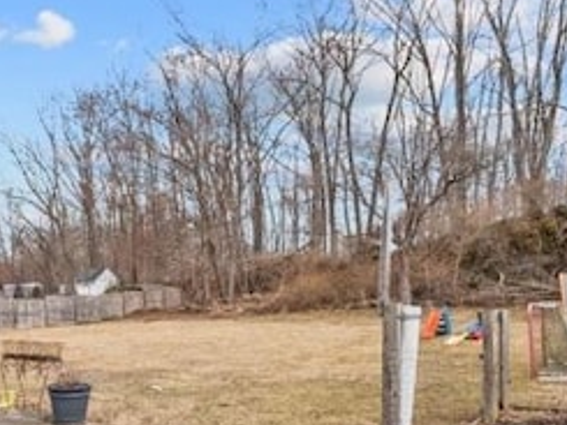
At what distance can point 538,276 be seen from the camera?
914 inches

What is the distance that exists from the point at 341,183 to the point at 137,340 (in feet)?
49.0

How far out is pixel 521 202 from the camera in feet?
85.0

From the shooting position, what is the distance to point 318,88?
1158 inches

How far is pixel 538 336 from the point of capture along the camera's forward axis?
9.68 m

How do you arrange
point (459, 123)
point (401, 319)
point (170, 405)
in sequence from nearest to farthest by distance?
point (401, 319) < point (170, 405) < point (459, 123)

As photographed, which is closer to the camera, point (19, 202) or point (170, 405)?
point (170, 405)

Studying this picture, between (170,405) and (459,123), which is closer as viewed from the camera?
(170,405)

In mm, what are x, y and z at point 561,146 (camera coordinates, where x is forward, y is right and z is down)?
(26391, 9528, -2085)

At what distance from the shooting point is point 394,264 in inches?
971

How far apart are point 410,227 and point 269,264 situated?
7629 mm

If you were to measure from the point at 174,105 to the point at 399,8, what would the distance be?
9.66 m

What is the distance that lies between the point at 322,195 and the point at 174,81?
8076mm

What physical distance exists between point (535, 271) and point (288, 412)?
18350 millimetres

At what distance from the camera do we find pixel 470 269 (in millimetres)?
24294

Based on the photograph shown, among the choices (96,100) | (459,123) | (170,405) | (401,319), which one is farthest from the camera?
(96,100)

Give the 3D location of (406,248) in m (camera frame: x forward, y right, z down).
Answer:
(24.09, 4.02, 1.34)

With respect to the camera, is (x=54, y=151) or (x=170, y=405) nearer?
(x=170, y=405)

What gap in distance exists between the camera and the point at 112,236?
34.0 m

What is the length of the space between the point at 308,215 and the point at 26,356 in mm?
24694

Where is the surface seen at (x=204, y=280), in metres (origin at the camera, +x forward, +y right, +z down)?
(30.08, -3.58, 3.08)

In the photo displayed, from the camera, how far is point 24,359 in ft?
21.8

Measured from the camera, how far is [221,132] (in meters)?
30.0
